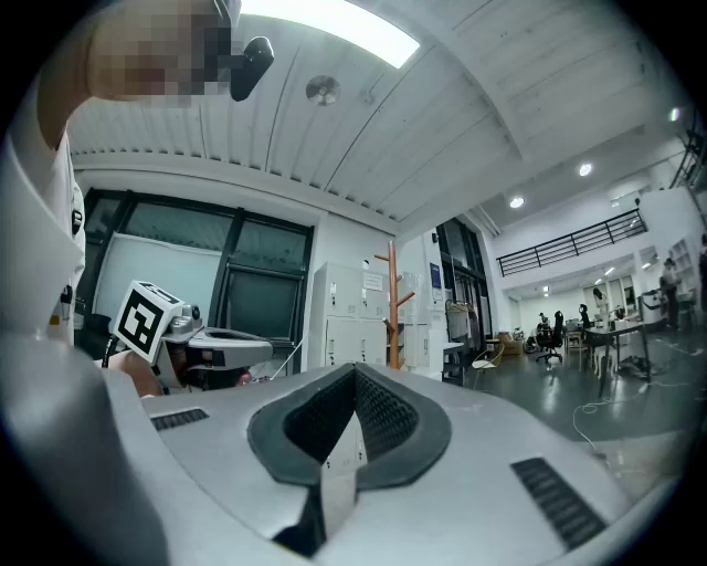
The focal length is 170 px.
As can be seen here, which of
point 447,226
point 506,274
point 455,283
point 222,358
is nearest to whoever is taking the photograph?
point 222,358

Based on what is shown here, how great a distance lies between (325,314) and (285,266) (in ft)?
3.367

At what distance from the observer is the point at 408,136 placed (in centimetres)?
119.2

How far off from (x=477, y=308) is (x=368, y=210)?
431.6 cm

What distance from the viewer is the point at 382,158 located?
1457 millimetres

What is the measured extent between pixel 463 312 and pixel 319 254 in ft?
9.052

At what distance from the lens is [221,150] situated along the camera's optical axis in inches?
47.19

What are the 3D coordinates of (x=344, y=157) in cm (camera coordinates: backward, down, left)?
(-146.7, -125.8, 11.2)

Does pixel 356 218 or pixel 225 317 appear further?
pixel 356 218

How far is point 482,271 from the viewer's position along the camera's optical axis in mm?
4920

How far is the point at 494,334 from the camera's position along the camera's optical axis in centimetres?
430.8

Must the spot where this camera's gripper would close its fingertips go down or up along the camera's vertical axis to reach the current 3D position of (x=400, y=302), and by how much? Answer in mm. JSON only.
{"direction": "down", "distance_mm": 38}

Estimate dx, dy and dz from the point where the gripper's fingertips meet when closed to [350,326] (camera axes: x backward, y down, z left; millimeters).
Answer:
(-1221, 321, 29)

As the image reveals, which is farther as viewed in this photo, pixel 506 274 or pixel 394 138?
pixel 506 274

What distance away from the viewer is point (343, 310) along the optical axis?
132.7 cm

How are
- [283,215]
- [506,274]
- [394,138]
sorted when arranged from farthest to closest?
[506,274], [283,215], [394,138]

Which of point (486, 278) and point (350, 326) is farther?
point (486, 278)

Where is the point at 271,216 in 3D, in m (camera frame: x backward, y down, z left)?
(-1.922, -0.830, 1.076)

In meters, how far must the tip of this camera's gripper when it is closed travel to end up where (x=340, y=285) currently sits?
1.265

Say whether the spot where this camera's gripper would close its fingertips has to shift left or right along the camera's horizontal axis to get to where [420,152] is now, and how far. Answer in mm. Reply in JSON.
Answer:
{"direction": "right", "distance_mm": 647}

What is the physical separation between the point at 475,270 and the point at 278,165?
567.9 centimetres

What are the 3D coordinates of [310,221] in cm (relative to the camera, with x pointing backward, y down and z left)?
(-203.5, -76.3, 56.8)

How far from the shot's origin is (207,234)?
152.3cm

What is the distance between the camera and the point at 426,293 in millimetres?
2020

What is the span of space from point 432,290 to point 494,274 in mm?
4079

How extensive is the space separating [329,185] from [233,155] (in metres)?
1.151

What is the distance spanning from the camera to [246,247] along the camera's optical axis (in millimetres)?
1757
